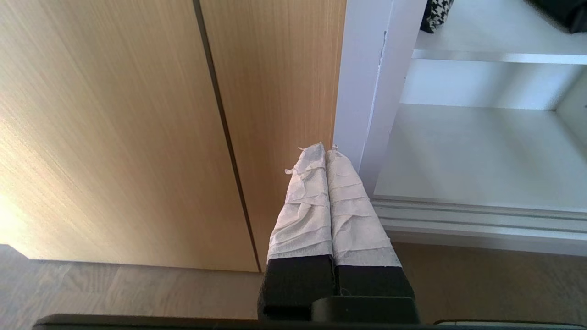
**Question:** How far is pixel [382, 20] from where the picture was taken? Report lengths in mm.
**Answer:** 408 mm

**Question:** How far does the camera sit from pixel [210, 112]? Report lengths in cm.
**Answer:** 41 cm

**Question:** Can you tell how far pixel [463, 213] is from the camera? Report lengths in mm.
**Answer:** 835 mm

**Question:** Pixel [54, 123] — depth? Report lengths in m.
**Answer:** 0.45 m

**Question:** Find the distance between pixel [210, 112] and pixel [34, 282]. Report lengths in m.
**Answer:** 0.81 m

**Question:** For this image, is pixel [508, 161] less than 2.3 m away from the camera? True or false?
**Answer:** true

